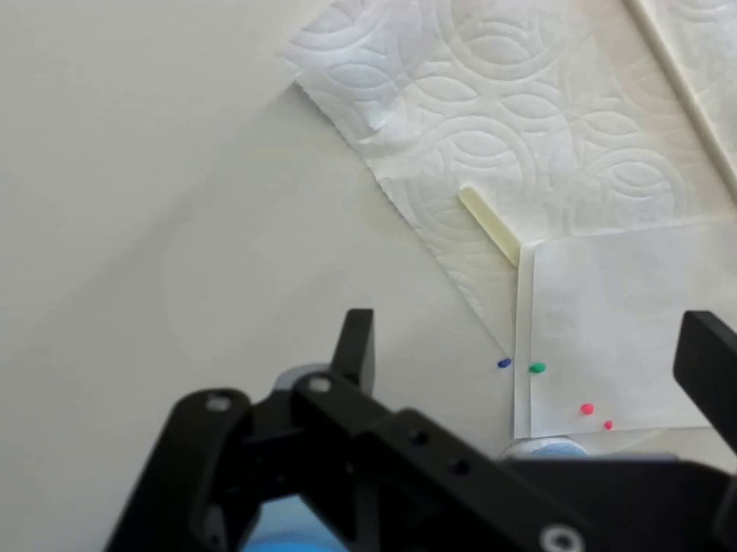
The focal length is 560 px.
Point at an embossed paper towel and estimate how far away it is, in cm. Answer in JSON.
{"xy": [504, 96], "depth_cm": 24.0}
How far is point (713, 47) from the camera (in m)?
0.233
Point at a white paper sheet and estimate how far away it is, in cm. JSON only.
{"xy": [620, 282], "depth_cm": 27.9}
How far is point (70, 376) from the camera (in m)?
0.291
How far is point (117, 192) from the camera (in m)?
0.250
